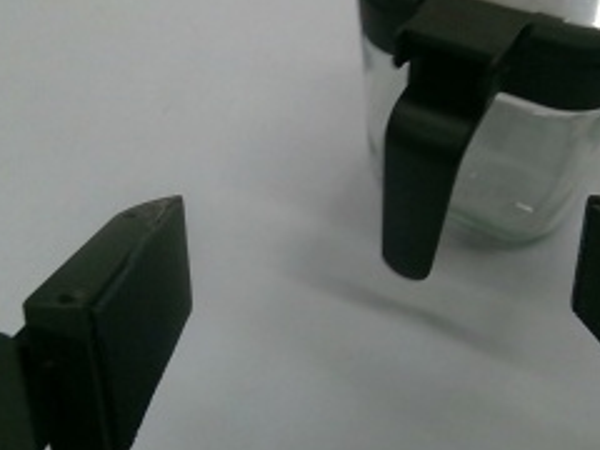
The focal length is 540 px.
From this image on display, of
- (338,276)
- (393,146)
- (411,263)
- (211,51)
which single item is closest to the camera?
(393,146)

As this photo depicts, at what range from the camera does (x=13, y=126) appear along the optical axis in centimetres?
24.4

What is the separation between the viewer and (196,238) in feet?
0.658

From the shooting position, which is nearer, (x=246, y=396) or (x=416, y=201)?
(x=416, y=201)

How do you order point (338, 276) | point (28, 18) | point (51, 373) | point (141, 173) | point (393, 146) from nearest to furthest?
point (51, 373) → point (393, 146) → point (338, 276) → point (141, 173) → point (28, 18)

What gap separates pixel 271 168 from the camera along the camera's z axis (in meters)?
0.212

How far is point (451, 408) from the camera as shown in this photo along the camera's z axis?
157 mm

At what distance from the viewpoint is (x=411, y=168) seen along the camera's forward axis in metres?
0.126

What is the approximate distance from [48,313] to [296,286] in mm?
119

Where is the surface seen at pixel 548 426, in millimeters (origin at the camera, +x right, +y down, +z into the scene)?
(70, 57, 150)

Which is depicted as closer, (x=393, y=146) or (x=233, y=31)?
(x=393, y=146)

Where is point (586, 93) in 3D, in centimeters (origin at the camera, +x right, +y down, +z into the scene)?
(6.4, -2.9, 11.6)

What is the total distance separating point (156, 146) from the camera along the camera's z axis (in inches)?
8.93

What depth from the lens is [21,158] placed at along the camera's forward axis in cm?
23.3

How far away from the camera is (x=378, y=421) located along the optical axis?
159 mm

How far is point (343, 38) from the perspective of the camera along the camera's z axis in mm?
245

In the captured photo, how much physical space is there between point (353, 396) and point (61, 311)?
0.368 feet

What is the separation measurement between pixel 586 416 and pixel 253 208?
12.7 cm

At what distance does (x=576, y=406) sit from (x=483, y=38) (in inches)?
4.24

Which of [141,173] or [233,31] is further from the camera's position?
[233,31]

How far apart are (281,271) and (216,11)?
0.150 m

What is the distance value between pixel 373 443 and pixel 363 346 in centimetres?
2.8

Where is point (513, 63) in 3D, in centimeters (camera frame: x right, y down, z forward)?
(4.8, -3.6, 11.7)
